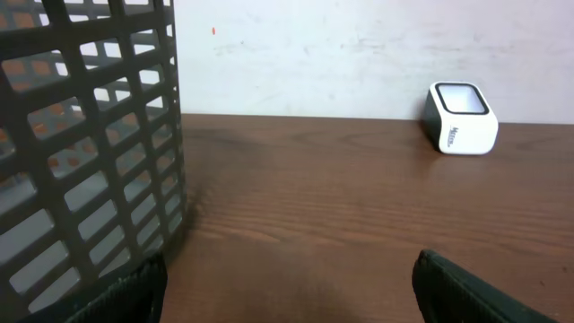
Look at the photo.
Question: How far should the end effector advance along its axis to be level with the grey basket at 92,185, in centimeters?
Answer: 7.2 centimeters

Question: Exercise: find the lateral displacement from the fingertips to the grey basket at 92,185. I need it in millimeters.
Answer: Left: 113 millimeters

